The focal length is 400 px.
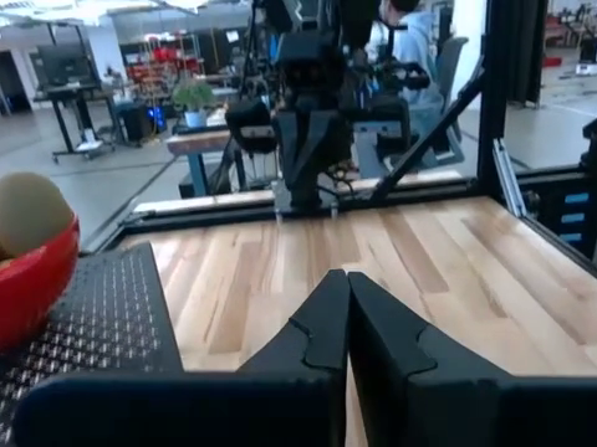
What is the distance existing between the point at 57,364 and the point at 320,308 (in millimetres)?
257

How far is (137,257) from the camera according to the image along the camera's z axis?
402 millimetres

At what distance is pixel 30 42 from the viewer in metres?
5.150

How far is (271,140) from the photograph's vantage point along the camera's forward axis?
443mm

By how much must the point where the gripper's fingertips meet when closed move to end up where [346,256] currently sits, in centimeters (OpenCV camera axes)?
(6.3, 3.3, 53.2)

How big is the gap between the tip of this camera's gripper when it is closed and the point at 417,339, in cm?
4.2

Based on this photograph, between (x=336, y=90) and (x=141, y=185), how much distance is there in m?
4.145

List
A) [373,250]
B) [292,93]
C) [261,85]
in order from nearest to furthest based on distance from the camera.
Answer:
1. [292,93]
2. [373,250]
3. [261,85]

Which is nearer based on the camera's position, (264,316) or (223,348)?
(223,348)

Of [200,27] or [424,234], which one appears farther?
[200,27]

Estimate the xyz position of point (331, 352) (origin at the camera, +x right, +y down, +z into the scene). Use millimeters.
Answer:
(5, 21, 64)

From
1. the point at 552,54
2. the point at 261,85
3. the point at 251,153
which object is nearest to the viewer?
the point at 251,153

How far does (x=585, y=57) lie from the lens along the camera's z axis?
492.0cm

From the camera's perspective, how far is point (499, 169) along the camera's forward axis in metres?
0.754

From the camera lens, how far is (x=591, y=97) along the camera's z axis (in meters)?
4.735

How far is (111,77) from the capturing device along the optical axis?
5294mm

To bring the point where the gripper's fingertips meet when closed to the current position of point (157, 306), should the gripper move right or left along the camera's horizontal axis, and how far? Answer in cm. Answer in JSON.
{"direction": "left", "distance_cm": 12.3}

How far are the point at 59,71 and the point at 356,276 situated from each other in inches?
245.02

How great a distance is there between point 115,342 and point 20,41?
6375mm

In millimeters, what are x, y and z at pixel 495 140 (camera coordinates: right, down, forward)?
(376, -158, 755)

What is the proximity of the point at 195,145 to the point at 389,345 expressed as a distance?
1.948 meters

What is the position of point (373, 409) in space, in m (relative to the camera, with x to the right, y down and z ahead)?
(0.015, 0.037, 0.078)

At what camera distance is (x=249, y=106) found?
0.421 m

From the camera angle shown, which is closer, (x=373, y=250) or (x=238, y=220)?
(x=373, y=250)

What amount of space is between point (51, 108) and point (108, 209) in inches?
117.91

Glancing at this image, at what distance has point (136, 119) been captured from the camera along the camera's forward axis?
556.4 cm

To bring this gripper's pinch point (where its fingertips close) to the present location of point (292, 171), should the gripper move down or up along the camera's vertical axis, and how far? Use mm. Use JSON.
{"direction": "up", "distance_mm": 67}
